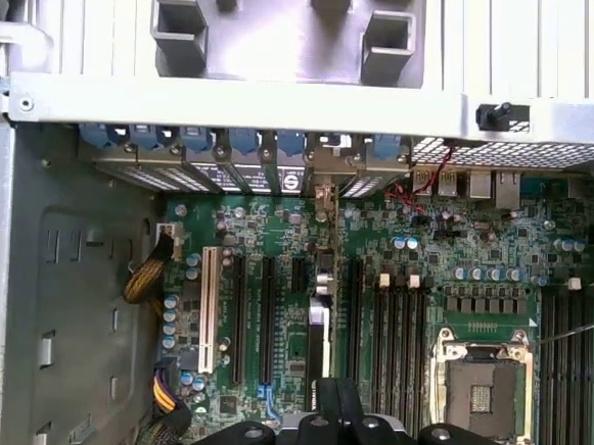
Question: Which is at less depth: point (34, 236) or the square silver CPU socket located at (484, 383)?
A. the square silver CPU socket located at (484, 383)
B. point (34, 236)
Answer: B

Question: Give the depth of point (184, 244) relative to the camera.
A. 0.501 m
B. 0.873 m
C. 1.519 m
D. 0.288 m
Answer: D

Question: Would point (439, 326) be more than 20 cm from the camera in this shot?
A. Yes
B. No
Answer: A

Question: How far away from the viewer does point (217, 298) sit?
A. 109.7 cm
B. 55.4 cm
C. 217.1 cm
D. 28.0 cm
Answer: D

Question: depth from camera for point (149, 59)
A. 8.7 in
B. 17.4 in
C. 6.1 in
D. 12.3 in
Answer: D

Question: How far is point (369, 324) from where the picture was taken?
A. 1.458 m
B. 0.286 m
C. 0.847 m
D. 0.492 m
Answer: B

